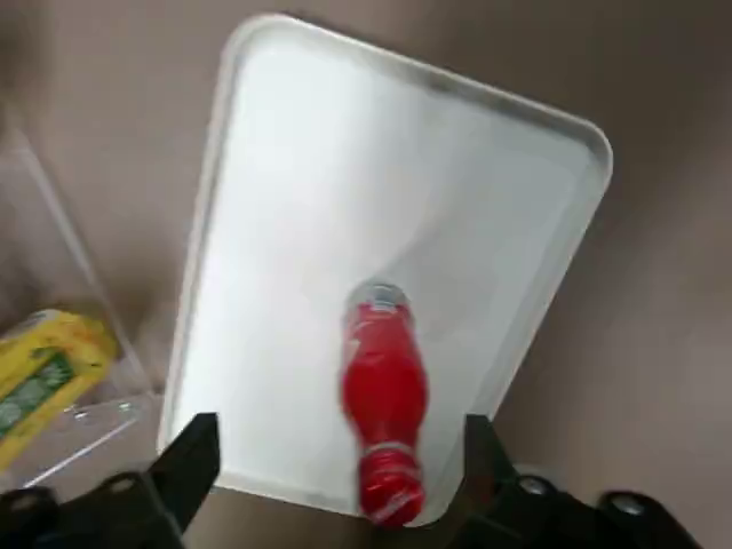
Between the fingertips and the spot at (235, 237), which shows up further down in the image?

the fingertips

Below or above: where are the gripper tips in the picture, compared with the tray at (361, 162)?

below

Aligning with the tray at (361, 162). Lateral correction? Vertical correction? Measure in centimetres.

right 0.1 centimeters, up 11.2 centimeters

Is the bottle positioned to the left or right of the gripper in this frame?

right

